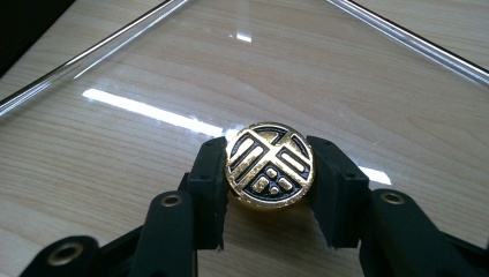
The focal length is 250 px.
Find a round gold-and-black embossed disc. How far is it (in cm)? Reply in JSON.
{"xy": [269, 170], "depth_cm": 8.4}
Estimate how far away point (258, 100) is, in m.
0.137
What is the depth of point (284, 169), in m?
0.084
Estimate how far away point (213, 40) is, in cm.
15.8
